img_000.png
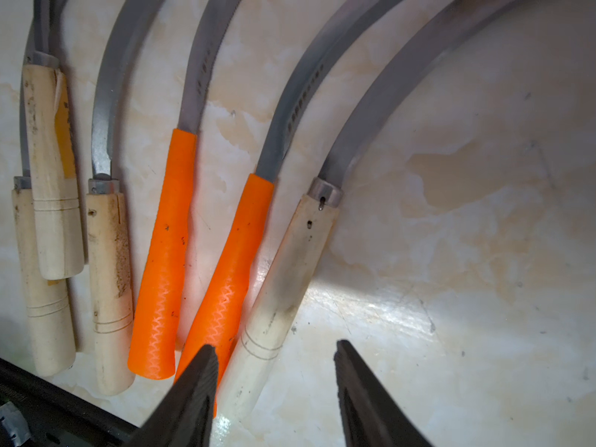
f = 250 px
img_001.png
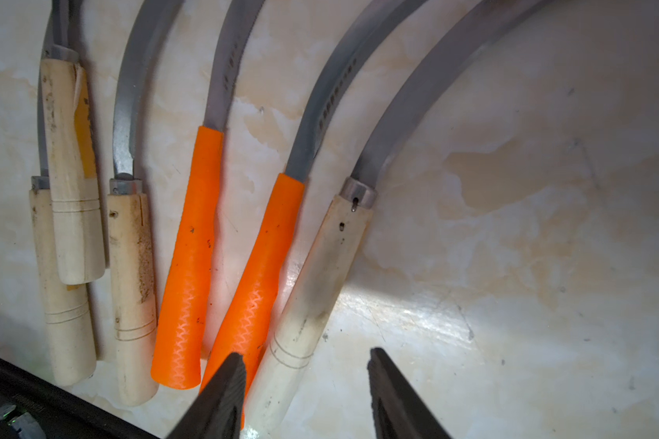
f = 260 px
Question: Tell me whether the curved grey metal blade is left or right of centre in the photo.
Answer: right

